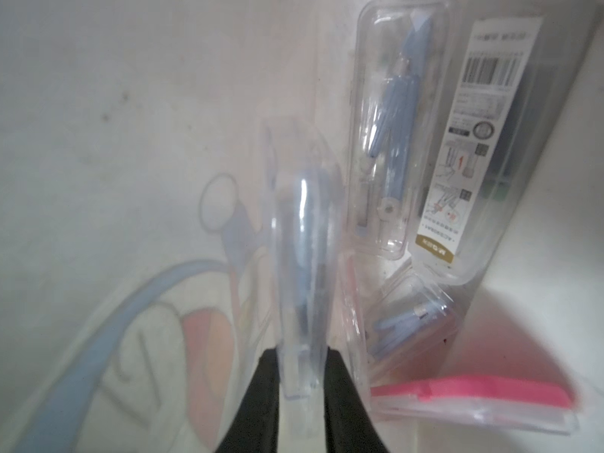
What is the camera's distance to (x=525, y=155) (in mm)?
100

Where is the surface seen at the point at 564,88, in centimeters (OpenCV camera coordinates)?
(8.6, -4.2, 8.3)

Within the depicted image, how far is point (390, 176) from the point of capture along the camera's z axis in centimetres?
15.6

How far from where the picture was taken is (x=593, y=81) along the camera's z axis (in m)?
0.08

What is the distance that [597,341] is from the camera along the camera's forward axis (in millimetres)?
95

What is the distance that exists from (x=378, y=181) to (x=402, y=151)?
23 millimetres

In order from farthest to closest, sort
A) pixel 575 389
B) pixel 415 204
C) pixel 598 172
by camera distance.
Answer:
pixel 415 204
pixel 575 389
pixel 598 172

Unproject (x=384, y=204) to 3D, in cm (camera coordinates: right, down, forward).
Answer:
(5.4, -1.4, 16.7)

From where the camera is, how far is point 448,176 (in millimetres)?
128

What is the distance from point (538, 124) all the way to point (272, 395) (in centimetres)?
12.6

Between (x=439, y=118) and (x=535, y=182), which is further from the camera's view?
(x=439, y=118)

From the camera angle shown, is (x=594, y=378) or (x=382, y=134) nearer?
(x=594, y=378)

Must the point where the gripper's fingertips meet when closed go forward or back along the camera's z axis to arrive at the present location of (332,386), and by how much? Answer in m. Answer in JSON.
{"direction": "back", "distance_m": 0.020}

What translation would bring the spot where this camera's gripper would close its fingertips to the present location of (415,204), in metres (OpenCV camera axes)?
(0.067, -0.062, 0.056)

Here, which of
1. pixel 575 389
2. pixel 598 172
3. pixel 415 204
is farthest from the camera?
pixel 415 204

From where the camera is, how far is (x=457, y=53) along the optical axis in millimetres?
106

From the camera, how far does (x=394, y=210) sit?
0.16 meters

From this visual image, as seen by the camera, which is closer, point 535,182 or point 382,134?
point 535,182

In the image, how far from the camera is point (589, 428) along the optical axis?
103mm

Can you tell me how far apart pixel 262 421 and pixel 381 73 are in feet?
0.51

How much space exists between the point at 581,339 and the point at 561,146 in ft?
0.23

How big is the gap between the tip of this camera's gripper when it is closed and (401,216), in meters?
0.11

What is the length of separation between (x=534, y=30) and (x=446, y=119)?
4.0 cm

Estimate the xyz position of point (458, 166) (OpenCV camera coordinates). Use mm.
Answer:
(76, -27, 122)

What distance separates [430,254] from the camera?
0.509 ft

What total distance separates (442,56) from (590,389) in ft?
0.46
